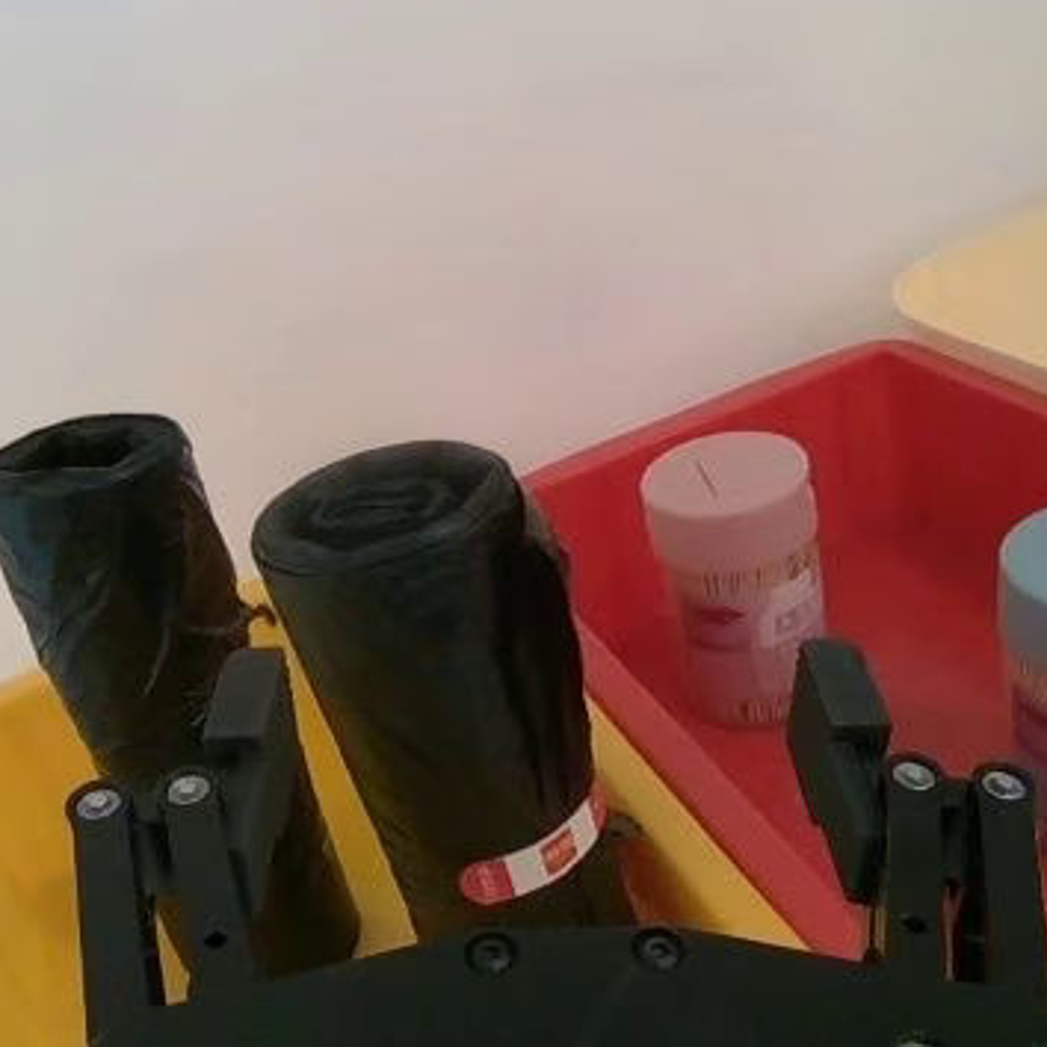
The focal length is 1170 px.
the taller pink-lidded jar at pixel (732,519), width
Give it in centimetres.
4.4 cm.
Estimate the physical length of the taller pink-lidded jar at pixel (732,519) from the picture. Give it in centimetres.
9.2 cm.
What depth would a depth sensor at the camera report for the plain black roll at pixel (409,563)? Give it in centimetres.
18.7 cm.
